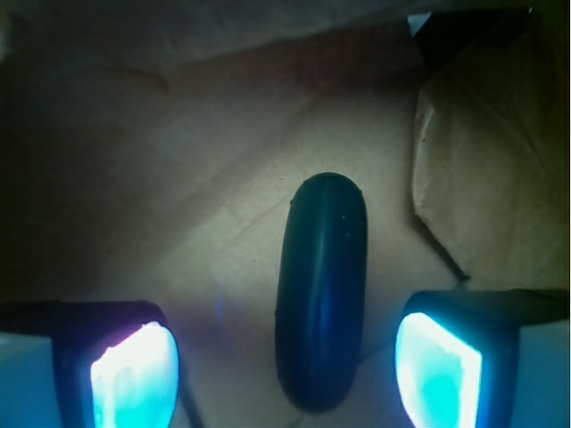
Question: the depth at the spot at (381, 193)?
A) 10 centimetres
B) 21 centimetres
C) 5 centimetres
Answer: A

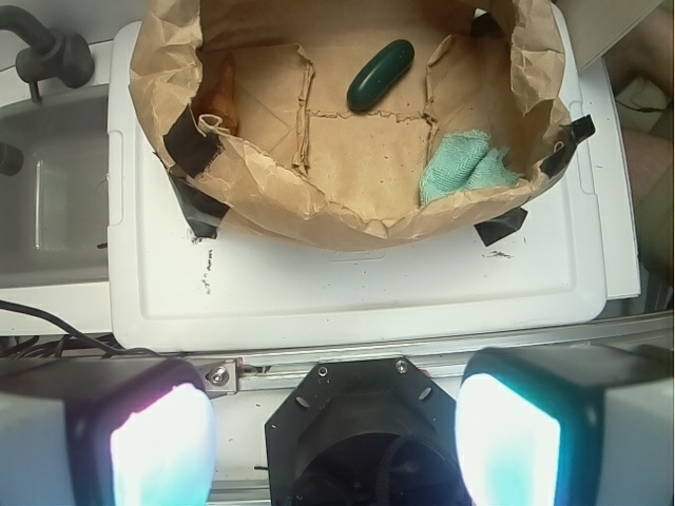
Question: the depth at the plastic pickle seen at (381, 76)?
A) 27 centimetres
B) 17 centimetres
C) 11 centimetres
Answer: A

